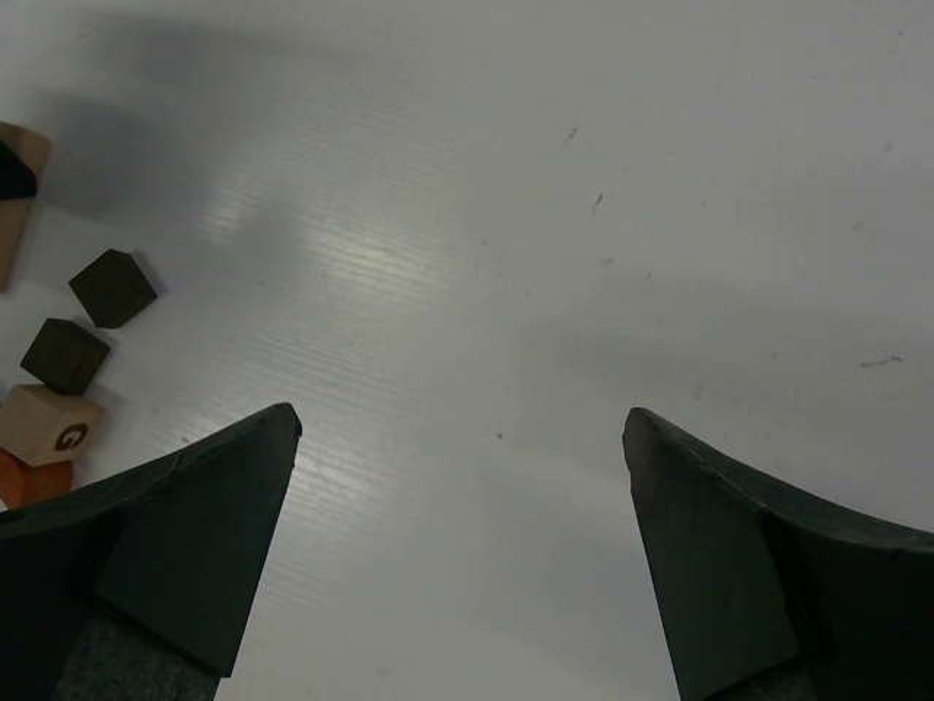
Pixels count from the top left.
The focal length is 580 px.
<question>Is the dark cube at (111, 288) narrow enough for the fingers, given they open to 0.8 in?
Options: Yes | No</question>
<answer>No</answer>
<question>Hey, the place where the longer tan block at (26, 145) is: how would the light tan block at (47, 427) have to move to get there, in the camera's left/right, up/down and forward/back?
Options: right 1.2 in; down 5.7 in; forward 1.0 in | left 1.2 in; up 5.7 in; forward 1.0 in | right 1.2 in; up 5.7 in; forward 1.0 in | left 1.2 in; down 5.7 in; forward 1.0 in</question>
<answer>left 1.2 in; up 5.7 in; forward 1.0 in</answer>
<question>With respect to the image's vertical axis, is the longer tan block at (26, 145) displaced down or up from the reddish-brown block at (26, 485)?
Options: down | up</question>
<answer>up</answer>
